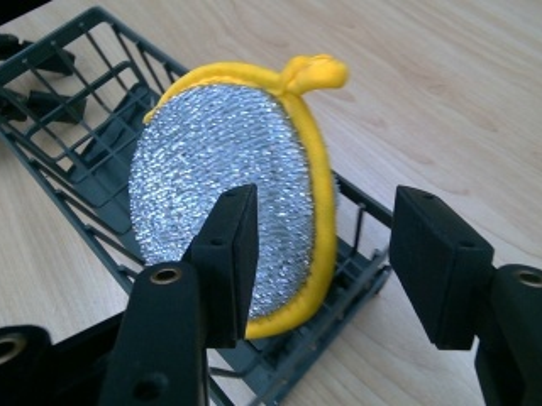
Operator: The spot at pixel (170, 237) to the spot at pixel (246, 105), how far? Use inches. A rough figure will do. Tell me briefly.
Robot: The spot at pixel (170, 237) and the spot at pixel (246, 105) are 3 in apart.
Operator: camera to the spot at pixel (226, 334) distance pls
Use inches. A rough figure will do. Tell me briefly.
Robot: The depth of the spot at pixel (226, 334) is 3 in.
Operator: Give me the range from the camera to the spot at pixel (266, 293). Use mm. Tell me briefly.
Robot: From the lens, the spot at pixel (266, 293) is about 143 mm away.
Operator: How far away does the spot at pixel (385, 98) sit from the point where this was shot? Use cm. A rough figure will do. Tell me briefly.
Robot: From the viewpoint of this photo, the spot at pixel (385, 98) is 29 cm away.
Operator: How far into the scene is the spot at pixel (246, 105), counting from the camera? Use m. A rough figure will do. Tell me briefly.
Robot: The distance between the lens and the spot at pixel (246, 105) is 0.14 m.
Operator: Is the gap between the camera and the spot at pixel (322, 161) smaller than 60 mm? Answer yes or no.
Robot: no
